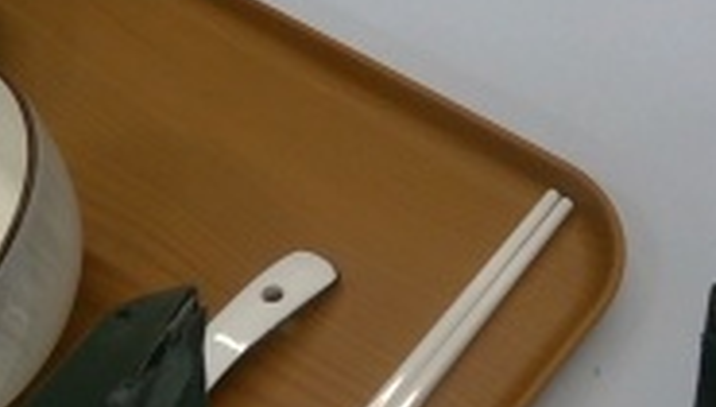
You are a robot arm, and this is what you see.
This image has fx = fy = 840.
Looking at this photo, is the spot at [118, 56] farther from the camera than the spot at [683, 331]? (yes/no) Yes.
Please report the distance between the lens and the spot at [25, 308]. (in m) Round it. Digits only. 0.19
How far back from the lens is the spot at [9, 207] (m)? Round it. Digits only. 0.24
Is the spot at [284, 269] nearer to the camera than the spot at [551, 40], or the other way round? spot at [284, 269]
